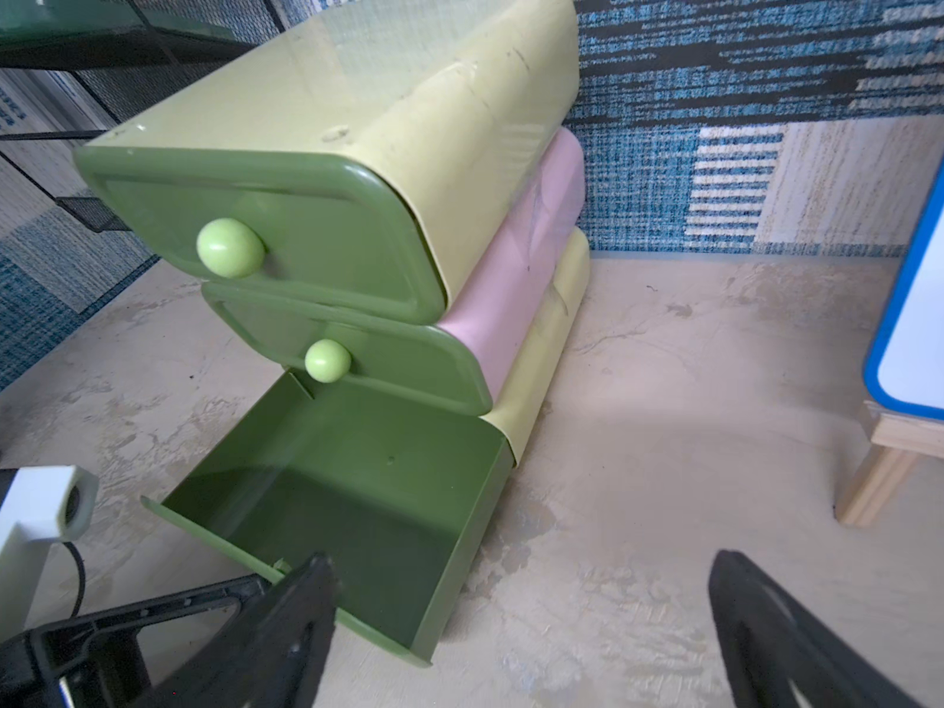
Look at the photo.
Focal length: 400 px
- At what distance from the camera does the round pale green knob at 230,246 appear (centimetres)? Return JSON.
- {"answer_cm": 17.2}
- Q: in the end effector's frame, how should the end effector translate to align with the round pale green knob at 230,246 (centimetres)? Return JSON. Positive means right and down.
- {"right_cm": -12.9, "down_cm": -4.9}
